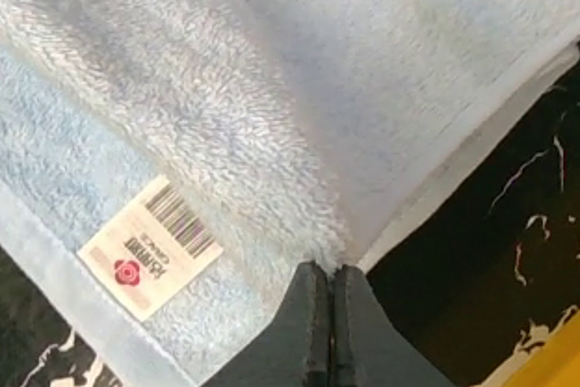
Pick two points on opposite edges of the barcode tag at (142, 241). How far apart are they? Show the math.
Actual size ≈ 3.0 cm
Edge pixels: (119, 215), (183, 287)
Size in pixels = sqrt((183 - 119)^2 + (287 - 215)^2) = 96 px
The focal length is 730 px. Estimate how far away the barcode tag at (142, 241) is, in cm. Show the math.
Depth = focal length * actual size / size in pixels = 730 * 3.0 / 96 = 22.8 cm
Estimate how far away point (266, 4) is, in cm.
20.7
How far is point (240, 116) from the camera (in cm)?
16.2
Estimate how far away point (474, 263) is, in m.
0.23
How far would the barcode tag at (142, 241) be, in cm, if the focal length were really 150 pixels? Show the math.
Depth = focal length * actual size / size in pixels = 150 * 3.0 / 96 = 4.7 cm
